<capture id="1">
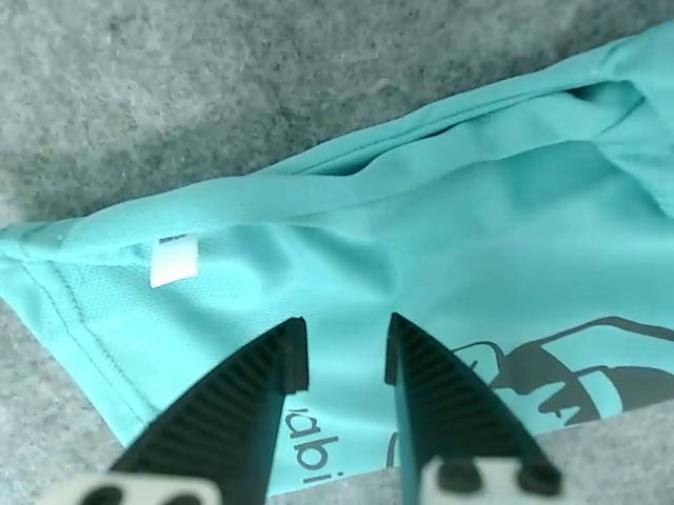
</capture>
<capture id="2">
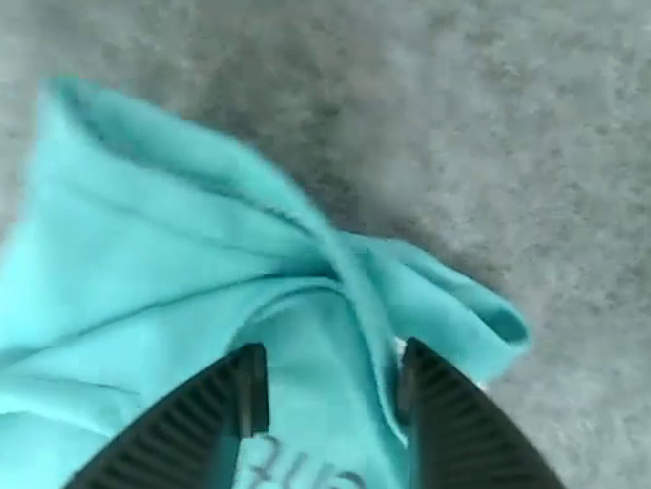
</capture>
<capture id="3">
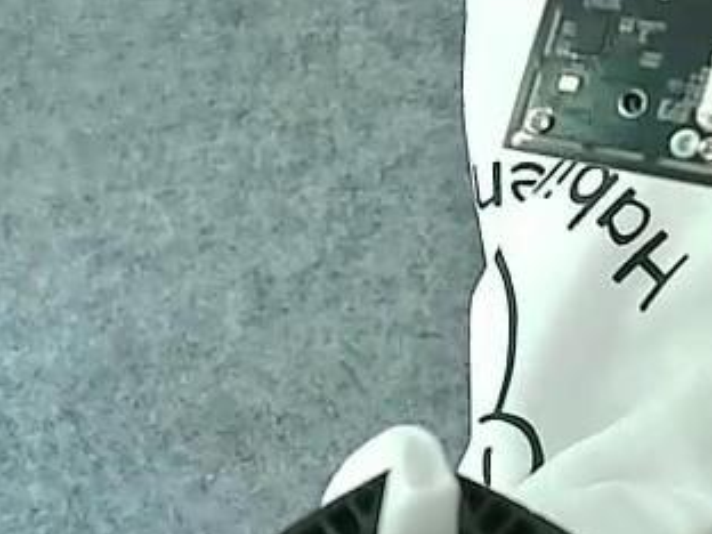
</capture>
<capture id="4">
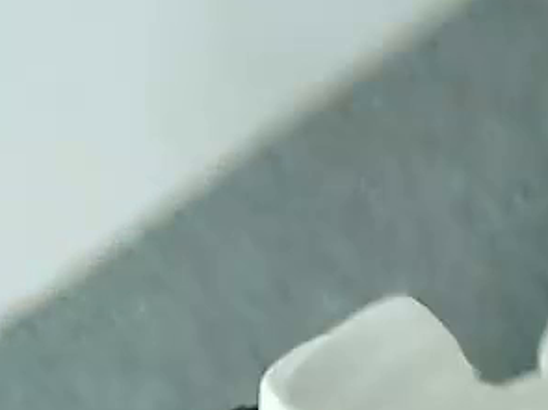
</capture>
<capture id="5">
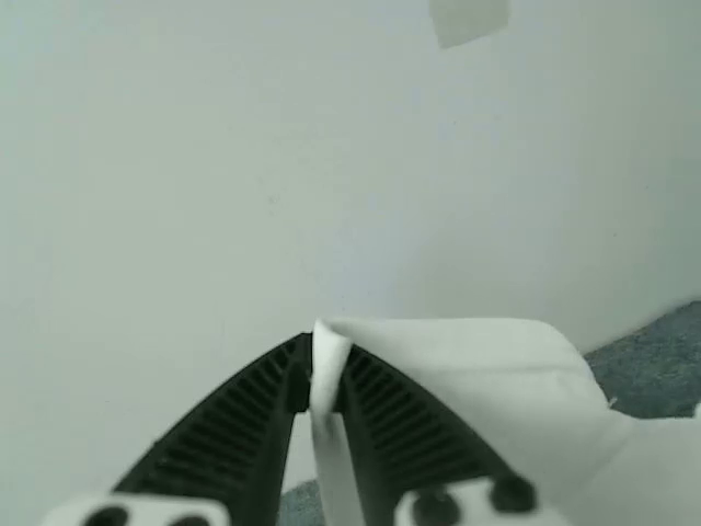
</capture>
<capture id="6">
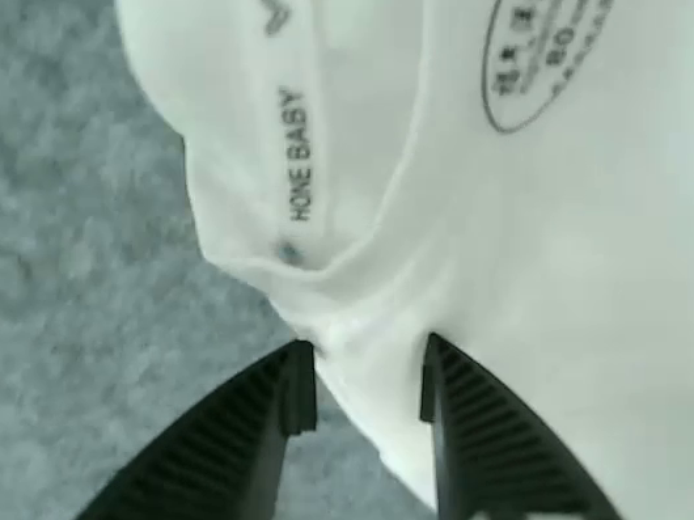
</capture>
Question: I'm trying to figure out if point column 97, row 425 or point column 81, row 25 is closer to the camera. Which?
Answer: point column 81, row 25

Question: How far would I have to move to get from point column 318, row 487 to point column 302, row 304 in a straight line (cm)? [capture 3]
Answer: about 5.7 cm

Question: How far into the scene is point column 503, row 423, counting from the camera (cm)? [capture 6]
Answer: about 9.9 cm

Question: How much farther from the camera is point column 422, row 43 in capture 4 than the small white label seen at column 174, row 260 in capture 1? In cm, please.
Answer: 42.9 cm

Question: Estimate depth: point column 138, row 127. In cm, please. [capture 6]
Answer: about 11.7 cm

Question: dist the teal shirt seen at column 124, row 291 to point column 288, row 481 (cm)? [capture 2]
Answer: about 6.6 cm

